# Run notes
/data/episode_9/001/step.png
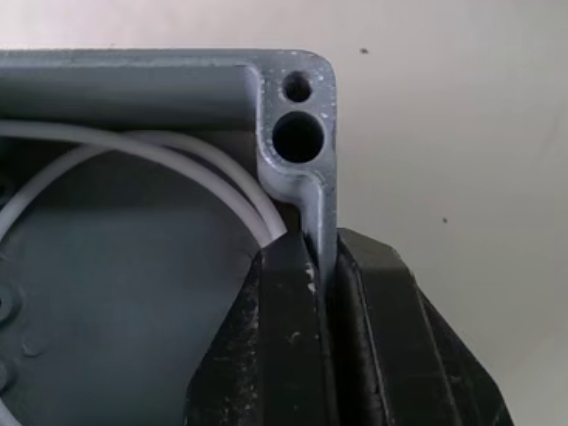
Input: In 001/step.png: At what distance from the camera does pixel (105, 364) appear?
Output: Approx. 115 millimetres
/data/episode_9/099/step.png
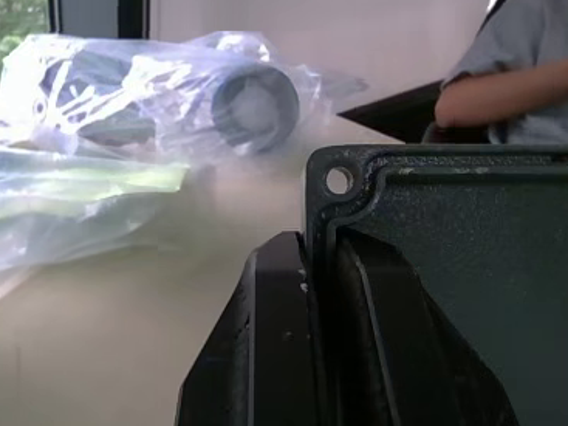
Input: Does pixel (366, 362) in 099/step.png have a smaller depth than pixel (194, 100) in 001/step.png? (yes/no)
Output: Yes
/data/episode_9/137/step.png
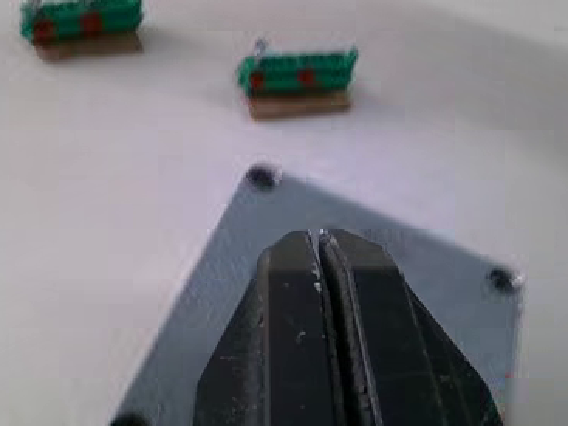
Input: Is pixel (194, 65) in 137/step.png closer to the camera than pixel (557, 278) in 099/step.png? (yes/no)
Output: No
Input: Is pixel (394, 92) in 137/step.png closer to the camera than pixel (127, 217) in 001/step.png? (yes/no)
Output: No
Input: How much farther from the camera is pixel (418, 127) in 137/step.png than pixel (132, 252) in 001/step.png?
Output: 142 millimetres
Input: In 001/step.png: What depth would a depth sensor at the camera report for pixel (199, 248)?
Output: Approx. 116 millimetres
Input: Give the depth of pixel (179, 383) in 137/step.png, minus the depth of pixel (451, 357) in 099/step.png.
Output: 49 millimetres
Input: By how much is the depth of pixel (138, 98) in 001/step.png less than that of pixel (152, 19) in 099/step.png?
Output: 588 millimetres
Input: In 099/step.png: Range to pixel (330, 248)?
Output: Approx. 93 millimetres
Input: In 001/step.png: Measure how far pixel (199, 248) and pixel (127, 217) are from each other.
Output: Approx. 15 millimetres
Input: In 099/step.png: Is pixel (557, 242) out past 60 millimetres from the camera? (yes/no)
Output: Yes
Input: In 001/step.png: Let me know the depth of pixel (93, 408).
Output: Approx. 116 millimetres
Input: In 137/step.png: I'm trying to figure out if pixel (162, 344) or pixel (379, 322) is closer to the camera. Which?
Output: Pixel (379, 322)
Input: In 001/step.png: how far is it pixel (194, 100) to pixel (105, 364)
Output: Approx. 54 millimetres
